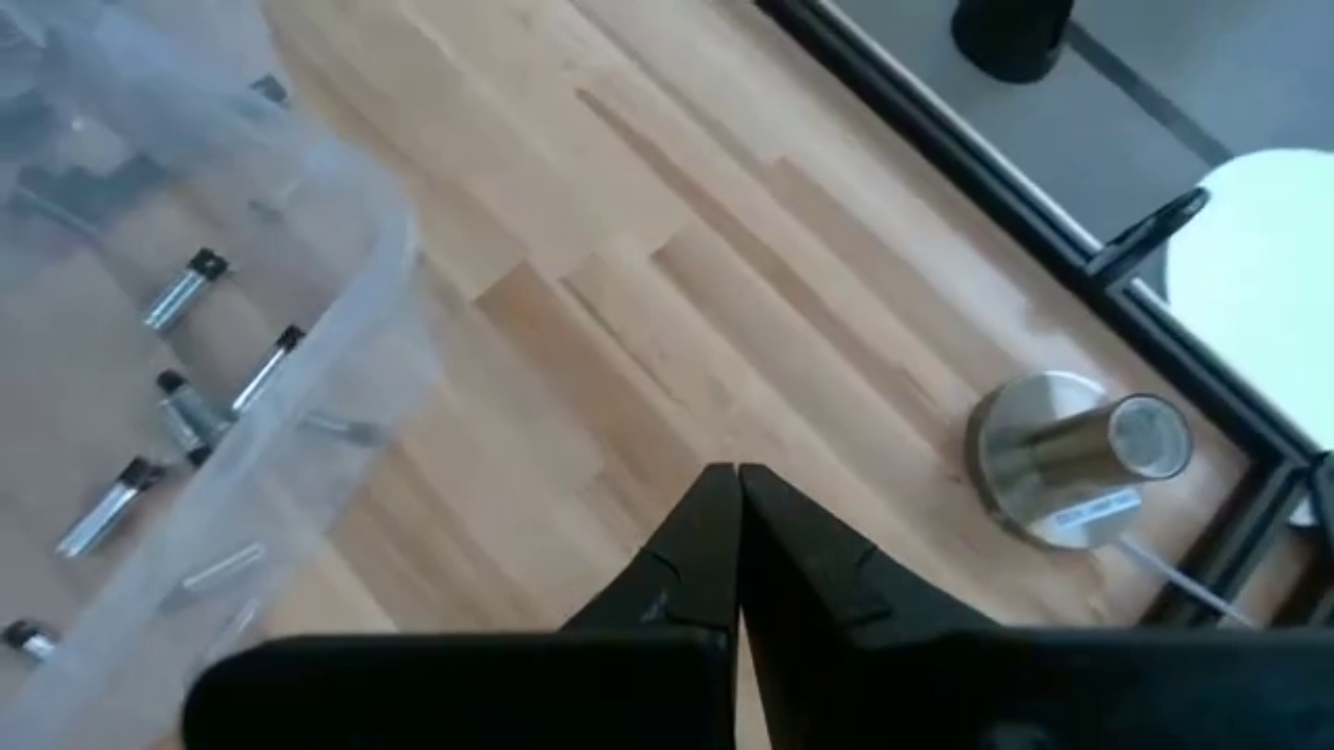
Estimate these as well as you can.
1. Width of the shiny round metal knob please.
0.097 m
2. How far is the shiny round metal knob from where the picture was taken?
0.339 m
